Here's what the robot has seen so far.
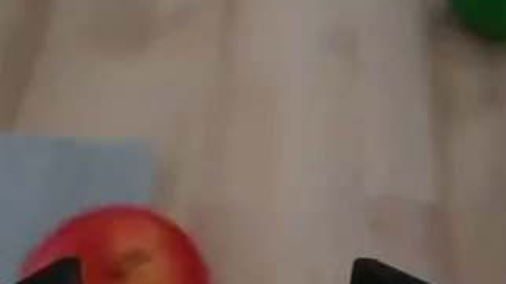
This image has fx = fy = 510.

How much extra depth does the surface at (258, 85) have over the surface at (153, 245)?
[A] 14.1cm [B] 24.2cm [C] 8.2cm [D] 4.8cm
[A]

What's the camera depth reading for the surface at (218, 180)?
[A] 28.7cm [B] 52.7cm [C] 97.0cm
[A]

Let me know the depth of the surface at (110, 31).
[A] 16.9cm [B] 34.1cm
[B]

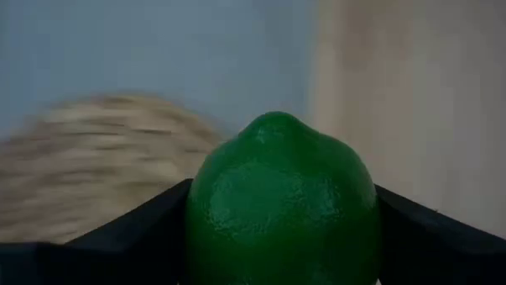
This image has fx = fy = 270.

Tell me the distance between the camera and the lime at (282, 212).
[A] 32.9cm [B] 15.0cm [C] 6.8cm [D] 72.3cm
[C]

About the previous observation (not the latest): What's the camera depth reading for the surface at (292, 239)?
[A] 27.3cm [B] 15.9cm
[A]

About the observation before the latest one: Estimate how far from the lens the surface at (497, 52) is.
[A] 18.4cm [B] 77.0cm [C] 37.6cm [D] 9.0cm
[C]

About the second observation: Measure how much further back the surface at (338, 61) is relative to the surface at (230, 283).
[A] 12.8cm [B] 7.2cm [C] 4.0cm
[A]

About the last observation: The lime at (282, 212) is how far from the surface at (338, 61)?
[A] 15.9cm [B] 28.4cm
[A]

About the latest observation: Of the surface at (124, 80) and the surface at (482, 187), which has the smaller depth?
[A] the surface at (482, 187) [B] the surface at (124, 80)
[A]

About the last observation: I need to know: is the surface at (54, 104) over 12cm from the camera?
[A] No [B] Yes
[B]

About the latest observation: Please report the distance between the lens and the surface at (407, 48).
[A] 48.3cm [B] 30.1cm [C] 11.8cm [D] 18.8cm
[D]

